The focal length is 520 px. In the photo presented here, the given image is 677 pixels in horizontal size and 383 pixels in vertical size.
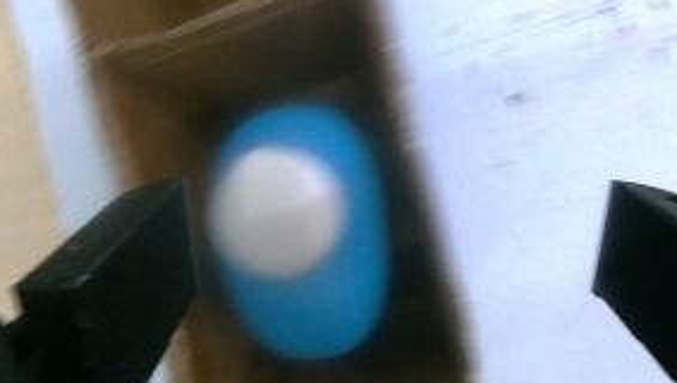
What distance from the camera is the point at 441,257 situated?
0.320 metres

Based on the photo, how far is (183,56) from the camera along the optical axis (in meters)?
0.187

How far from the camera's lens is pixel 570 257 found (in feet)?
1.029

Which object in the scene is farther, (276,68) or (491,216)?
(491,216)

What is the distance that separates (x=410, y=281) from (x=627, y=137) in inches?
6.22

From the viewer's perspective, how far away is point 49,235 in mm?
368

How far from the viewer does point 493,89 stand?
1.045ft

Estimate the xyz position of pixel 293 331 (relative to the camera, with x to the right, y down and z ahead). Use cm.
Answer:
(-1.5, 4.5, 16.9)

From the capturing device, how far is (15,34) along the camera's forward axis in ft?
1.206

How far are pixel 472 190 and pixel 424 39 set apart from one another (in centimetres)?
9.8

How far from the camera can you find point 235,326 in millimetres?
225

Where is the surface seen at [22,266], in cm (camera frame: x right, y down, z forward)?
(-22.6, 5.4, 37.3)

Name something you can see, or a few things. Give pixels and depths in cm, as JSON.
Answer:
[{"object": "box", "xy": [316, 10], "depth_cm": 18.7}]

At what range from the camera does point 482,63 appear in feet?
1.048

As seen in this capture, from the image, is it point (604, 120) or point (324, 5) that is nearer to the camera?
point (324, 5)

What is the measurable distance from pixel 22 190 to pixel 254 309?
286 mm

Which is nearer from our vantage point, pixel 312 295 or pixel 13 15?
pixel 312 295
